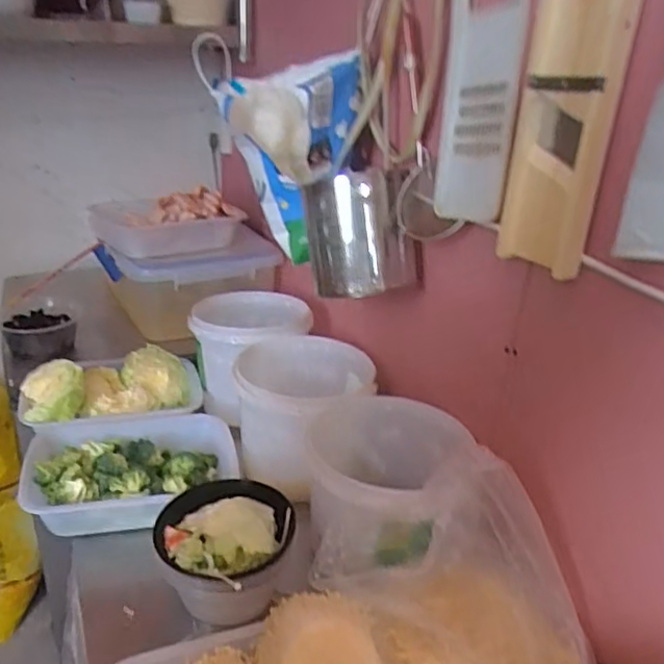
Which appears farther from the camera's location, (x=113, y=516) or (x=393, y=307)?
(x=393, y=307)

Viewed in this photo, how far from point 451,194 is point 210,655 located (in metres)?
0.570

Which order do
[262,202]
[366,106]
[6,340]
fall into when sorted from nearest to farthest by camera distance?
[366,106] < [262,202] < [6,340]

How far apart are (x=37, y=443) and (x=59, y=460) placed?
0.093 m

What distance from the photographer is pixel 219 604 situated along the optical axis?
0.706 m

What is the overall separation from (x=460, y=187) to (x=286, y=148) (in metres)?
0.317

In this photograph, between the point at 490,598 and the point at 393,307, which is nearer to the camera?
the point at 490,598

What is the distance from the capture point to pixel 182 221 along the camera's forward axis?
128.7 cm

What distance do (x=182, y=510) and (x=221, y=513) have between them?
0.088 metres

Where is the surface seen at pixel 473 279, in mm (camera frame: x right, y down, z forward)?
(168, -62, 791)

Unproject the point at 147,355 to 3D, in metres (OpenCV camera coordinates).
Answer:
(-0.349, 0.044, 1.196)

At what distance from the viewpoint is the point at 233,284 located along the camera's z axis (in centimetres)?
133.1

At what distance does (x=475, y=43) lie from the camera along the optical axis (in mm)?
736

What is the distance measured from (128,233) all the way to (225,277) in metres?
0.215

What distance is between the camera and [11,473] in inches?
60.36

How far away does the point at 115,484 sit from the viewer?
88.2 centimetres

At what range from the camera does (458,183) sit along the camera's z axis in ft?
2.493

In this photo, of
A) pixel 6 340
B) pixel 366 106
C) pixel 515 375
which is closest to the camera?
pixel 515 375

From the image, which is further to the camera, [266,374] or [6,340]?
[6,340]

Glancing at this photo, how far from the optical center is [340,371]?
1053 mm

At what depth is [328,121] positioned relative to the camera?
904 millimetres

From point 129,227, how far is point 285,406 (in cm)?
61.8

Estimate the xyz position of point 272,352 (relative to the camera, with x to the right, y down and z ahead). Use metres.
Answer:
(-0.099, 0.034, 1.055)
